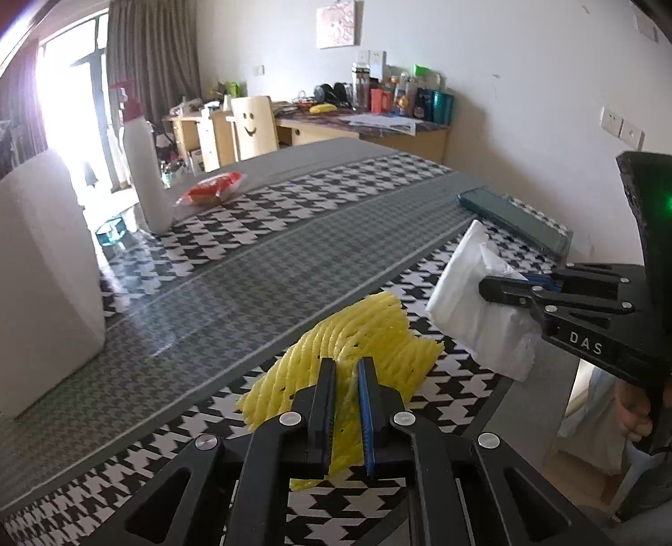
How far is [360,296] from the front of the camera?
202 millimetres

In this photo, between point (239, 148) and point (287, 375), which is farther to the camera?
point (239, 148)

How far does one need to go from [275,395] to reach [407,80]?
4.057 ft

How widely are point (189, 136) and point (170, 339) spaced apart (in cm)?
246.9

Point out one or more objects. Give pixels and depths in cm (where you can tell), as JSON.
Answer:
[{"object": "cluttered desk", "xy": [379, 118], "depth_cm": 86.2}, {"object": "yellow foam net sleeve", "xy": [366, 336]}, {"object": "red snack packet", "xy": [210, 190], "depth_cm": 31.6}, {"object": "houndstooth tablecloth", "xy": [263, 198], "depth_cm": 33.2}]

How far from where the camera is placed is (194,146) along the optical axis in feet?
6.61

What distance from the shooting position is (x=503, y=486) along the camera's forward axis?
0.134 feet

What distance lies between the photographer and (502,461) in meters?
0.05

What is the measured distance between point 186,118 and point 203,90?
1.37 m

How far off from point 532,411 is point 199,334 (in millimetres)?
230

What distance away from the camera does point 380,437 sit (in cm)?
6.8

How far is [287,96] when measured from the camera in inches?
62.38

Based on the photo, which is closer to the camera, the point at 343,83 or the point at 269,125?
the point at 269,125

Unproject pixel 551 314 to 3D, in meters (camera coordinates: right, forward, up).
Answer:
(0.109, 0.107, -0.019)

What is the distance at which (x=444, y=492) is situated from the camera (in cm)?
4.3

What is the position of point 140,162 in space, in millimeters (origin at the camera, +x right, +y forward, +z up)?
(-208, 220, 122)

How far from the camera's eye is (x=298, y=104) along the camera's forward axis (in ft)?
3.75

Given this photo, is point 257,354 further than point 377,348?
Yes
